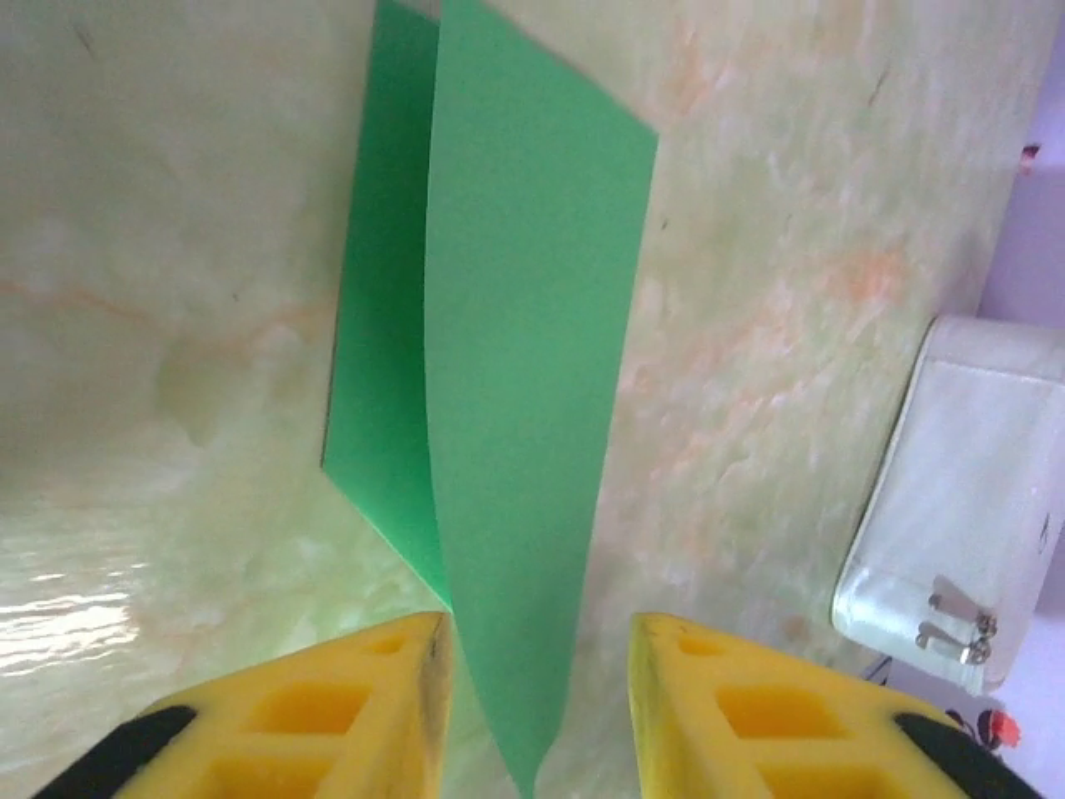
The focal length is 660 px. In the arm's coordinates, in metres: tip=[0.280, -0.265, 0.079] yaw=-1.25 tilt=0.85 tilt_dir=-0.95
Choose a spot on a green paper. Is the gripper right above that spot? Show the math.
Green paper: pixel (541, 165)
Going straight down, the gripper lands at: (309, 475)
Error right in the image ≈ 0.065 m
Error up in the image ≈ 0.066 m
Image right, in the arm's axes = (cos(yaw), sin(yaw)) = (cos(-1.25), sin(-1.25)) = (0.315, -0.949)
Image up, in the arm's axes = (-sin(yaw), cos(yaw)) = (0.949, 0.315)
Move = error right × image right + error up × image up = 0.065 × (0.315, -0.949) + 0.066 × (0.949, 0.315) = (0.083, -0.041) m
Target = tip + move = (0.280, -0.265) + (0.083, -0.041) = (0.363, -0.306) m
Length of the move = √(0.083² + (-0.041)²) = 0.093 m
Lined up (within 0.02 m)? 0.093 ≥ 0.02, so no
